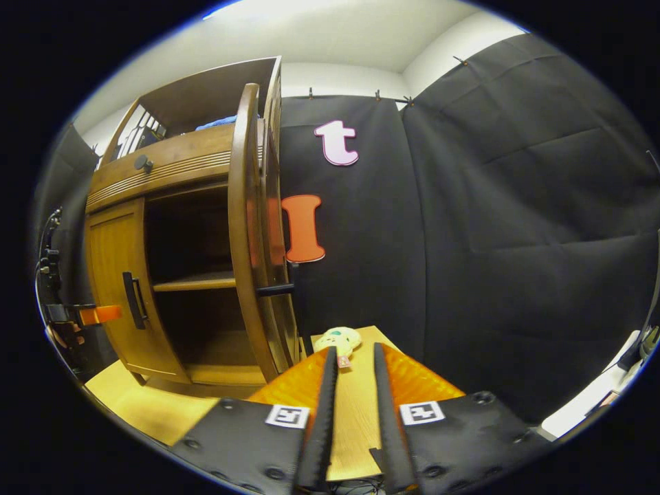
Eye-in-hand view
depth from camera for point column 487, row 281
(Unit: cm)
Approximately 64.0 cm.

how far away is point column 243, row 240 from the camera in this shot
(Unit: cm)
Approximately 13.4 cm.

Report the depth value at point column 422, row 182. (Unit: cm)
Approximately 100.8 cm.

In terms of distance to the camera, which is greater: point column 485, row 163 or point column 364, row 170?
Point column 364, row 170.

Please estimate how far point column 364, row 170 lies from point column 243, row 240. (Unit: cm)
Approximately 100.9 cm.

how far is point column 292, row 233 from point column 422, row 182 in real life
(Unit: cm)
Approximately 70.8 cm.

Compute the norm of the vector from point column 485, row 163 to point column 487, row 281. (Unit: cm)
Approximately 50.9 cm.

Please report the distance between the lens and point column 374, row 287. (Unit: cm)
Approximately 100.6 cm.

